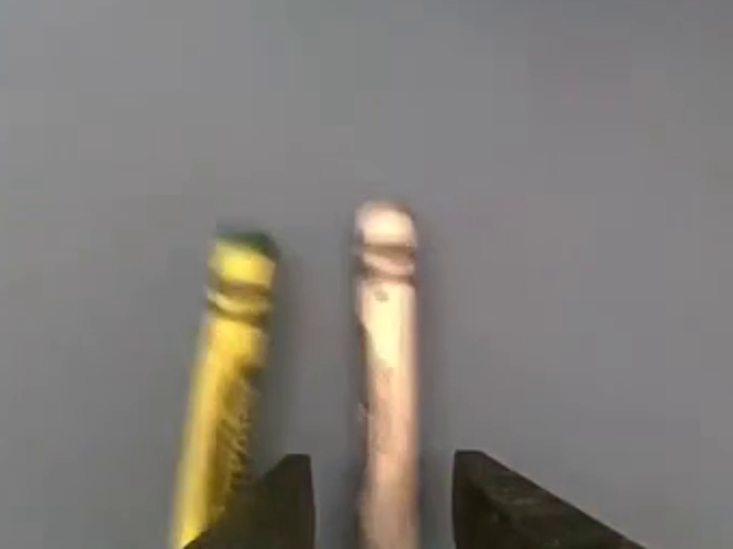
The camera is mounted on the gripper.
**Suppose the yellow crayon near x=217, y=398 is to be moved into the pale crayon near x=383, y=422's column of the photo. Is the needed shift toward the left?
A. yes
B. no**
B

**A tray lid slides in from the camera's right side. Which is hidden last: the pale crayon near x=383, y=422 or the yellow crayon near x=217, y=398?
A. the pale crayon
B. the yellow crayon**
B

